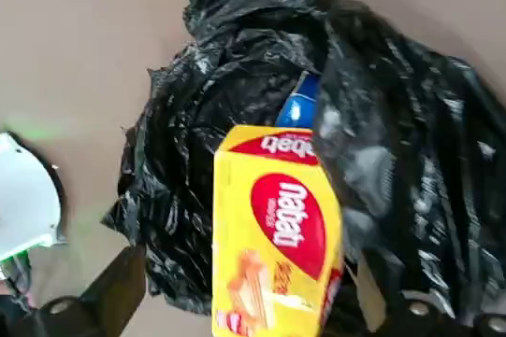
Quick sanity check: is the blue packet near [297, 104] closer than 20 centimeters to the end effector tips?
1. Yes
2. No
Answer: 1. Yes
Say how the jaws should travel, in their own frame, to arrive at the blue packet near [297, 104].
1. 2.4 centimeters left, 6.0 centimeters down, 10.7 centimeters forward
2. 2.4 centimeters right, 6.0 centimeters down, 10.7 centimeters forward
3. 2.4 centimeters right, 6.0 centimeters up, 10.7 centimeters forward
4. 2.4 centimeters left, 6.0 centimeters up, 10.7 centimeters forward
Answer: 3. 2.4 centimeters right, 6.0 centimeters up, 10.7 centimeters forward
